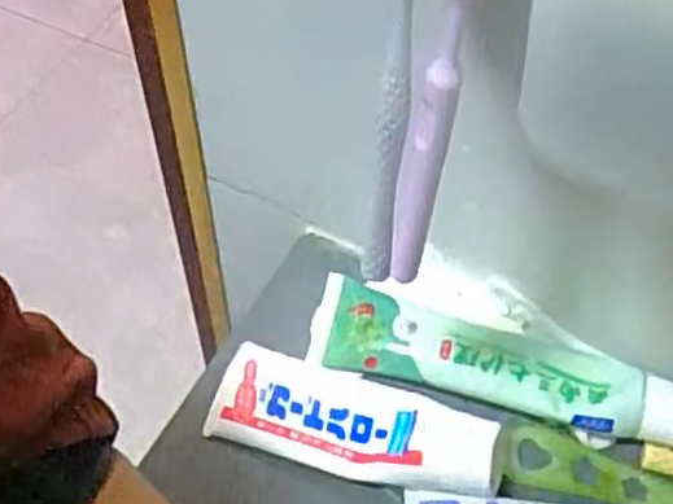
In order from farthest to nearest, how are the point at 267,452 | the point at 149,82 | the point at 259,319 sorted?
the point at 259,319
the point at 149,82
the point at 267,452

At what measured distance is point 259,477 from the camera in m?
0.491

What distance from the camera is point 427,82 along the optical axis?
299 millimetres

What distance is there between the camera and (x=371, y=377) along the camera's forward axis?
514 mm

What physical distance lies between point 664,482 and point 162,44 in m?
0.355

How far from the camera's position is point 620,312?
0.506m

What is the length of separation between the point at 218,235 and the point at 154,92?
12.1 cm

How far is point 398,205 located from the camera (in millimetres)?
348

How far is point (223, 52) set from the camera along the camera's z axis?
511 mm

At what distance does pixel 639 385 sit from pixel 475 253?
10.5 cm

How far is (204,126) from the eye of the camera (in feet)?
1.852

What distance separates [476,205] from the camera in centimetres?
48.7

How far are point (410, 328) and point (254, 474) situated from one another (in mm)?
115

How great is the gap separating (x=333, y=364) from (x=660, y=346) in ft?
0.563

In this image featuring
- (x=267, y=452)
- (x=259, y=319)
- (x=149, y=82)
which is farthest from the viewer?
(x=259, y=319)

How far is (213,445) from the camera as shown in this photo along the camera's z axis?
0.500 meters

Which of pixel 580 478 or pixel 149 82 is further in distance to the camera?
pixel 149 82

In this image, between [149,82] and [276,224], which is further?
[276,224]

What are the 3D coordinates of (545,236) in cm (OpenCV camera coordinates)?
(10.7, -0.9, 49.0)

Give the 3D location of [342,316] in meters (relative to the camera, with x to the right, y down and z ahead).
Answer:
(0.003, 0.036, 0.524)

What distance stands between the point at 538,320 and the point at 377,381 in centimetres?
9.8

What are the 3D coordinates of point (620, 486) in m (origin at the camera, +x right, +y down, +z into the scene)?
(0.140, 0.116, 0.491)

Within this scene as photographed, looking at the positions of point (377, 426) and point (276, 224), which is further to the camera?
point (276, 224)
